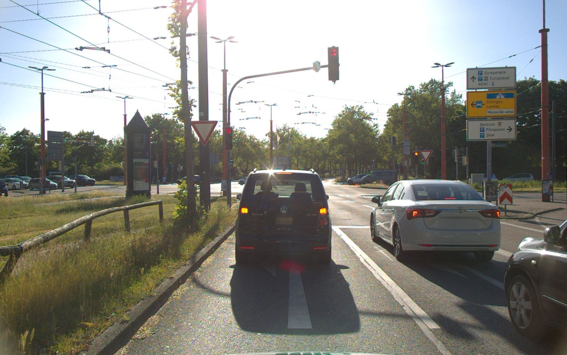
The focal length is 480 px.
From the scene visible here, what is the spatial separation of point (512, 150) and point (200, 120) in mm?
62351

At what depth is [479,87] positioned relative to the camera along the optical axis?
73.4ft

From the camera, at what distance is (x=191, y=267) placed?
738 cm

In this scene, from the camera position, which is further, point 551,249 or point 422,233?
point 422,233

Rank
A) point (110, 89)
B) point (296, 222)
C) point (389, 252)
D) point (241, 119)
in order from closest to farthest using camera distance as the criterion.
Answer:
point (296, 222), point (389, 252), point (110, 89), point (241, 119)

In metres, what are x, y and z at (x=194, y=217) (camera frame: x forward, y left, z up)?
(12.40, 2.43, -1.05)

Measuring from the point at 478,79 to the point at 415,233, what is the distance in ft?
53.9

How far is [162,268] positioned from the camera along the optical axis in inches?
281

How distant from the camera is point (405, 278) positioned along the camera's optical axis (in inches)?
287

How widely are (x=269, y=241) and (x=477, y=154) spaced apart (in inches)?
2630

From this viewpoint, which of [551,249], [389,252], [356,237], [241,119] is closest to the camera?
[551,249]

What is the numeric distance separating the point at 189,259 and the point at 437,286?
404cm

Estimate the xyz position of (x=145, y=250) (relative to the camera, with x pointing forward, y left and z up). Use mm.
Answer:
(8037, 2405, -1211)

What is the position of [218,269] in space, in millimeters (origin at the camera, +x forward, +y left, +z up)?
(7945, 1152, -1498)

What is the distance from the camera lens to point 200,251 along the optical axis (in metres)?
8.91

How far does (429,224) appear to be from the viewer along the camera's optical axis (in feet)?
27.0

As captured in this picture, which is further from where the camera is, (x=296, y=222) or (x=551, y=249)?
(x=296, y=222)

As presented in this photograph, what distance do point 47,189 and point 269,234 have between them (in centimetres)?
4927

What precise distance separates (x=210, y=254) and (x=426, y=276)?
391cm

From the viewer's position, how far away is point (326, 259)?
8185mm

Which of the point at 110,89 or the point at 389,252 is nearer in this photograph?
the point at 389,252

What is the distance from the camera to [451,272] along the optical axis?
7654 millimetres

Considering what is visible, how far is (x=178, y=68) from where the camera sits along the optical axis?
41.4ft
